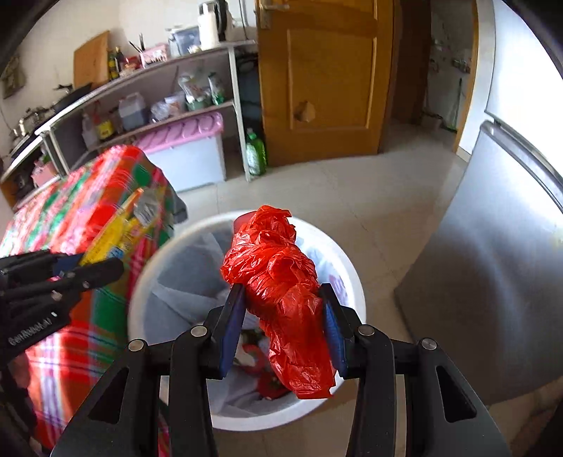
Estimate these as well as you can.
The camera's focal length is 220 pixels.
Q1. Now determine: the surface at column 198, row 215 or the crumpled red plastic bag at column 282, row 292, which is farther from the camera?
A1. The surface at column 198, row 215 is the more distant one.

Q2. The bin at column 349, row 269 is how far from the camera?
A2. Estimated at 0.21 m.

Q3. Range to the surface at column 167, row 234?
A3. Its depth is about 0.40 m.

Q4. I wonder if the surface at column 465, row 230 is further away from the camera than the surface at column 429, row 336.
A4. No.

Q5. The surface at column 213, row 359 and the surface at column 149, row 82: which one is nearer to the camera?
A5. Pretty sure it's the surface at column 213, row 359.

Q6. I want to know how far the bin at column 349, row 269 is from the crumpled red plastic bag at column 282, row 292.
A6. About 0.13 m, straight-line.

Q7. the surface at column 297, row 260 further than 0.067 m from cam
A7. Yes.

